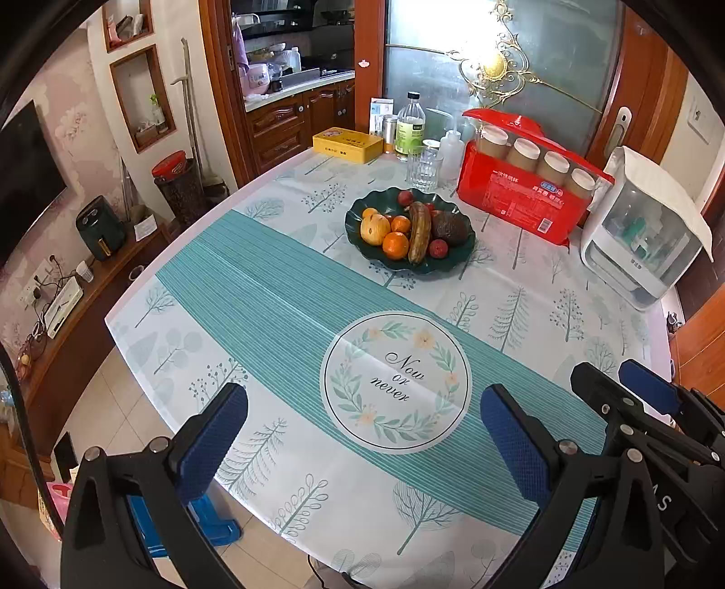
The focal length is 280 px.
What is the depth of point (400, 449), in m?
0.305
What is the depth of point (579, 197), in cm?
39.4
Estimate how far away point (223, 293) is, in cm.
43.0
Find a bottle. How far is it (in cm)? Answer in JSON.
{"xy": [411, 117], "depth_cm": 58.5}
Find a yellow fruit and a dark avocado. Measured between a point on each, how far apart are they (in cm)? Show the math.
Yellow fruit: pixel (374, 228), depth ≈ 44.8 cm
Dark avocado: pixel (449, 225), depth ≈ 44.8 cm
Offset in the image plane ≈ 13.0 cm
Depth offset = 44.8 - 44.8 = 0.0 cm
Distance = √(offset in the image plane² + depth offset²) = √(13.0² + 0.0²) = 13.0 cm
